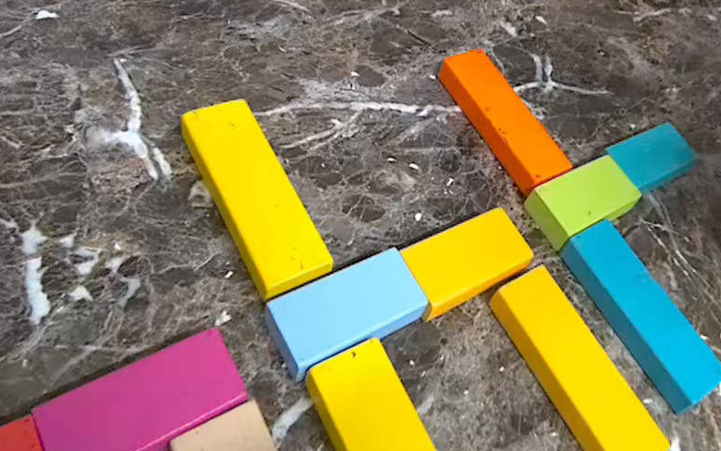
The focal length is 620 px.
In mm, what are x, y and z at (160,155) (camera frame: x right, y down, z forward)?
(-86, -30, 298)

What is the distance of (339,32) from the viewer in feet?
1.194

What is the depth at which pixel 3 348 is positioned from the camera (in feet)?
0.799

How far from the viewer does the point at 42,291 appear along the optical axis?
0.842 feet

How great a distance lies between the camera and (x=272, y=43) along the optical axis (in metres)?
0.349

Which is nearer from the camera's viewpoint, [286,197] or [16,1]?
[286,197]

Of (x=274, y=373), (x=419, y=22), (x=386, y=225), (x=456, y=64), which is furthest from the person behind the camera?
(x=419, y=22)

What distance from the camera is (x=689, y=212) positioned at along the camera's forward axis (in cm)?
34.4

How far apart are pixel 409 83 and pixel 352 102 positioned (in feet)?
0.125

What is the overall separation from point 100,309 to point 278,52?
157mm

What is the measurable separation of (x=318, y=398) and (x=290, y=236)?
6.5 cm

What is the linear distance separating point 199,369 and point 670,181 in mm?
275

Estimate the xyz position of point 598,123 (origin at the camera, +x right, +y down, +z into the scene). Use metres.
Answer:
(0.149, -0.060, 0.368)

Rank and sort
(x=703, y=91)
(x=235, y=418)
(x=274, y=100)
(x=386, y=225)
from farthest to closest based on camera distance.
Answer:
(x=703, y=91) → (x=274, y=100) → (x=386, y=225) → (x=235, y=418)

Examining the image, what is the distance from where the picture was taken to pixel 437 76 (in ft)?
1.187

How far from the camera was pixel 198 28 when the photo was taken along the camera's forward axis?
0.345 meters

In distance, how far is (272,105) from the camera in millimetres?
327

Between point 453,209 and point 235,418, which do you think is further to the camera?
point 453,209

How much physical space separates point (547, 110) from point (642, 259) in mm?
103

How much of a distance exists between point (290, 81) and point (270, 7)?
0.177 ft

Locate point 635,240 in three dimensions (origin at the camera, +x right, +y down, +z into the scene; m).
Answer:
(0.152, 0.008, 0.325)

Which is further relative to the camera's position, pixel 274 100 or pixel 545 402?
pixel 274 100

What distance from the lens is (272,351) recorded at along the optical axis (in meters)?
0.258
